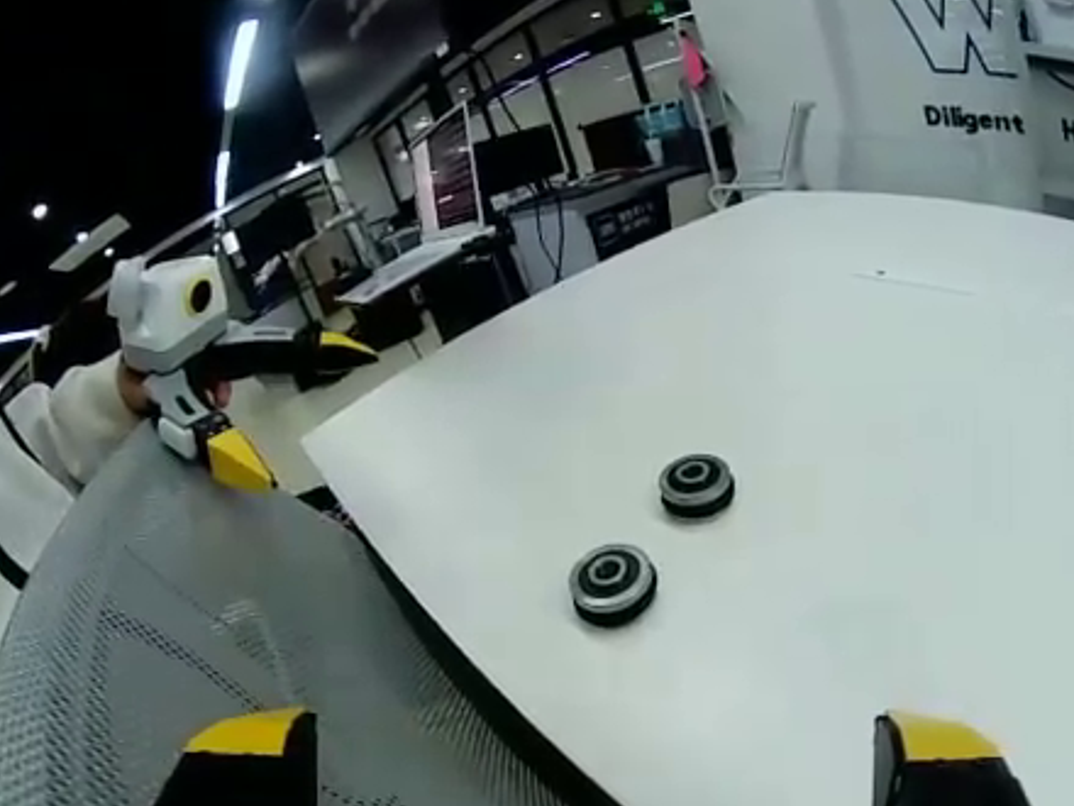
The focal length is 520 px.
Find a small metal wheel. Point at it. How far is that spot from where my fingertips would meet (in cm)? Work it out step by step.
Where the fingertips would meet: pixel (594, 713), depth ≈ 12.5 cm
Small metal wheel: pixel (613, 584), depth ≈ 24.5 cm
Ahead = object depth - fingertip depth = 24.5 - 12.5 = 12.0 cm
Right of the fingertips ≈ 1.3 cm
Down from the fingertips ≈ -1.0 cm
Straight-line distance = √(ahead² + right² + down²) = √(12.0² + 1.3² + (-1.0)²) = 12.1 cm
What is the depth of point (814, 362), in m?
0.388
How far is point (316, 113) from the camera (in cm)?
83.6
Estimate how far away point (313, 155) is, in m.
4.442
